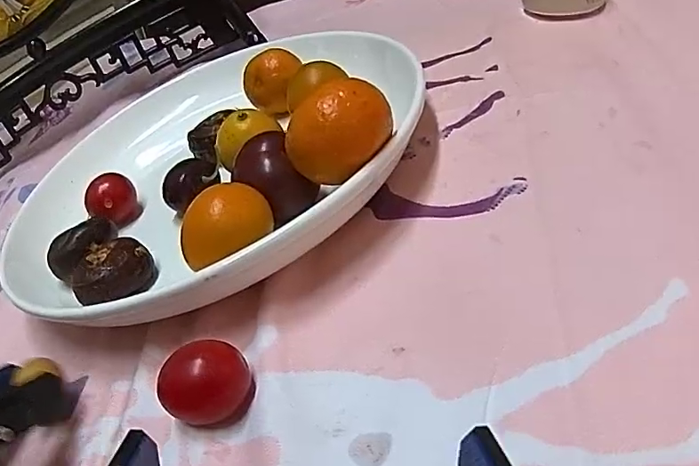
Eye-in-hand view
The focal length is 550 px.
**Would the gripper, opening to 0.9 inches, be wide enough for the red tomato at pixel (204, 381)?**
no

**Does the red tomato at pixel (204, 381) have to shift right or left so it's in the horizontal middle of the photo?**
right

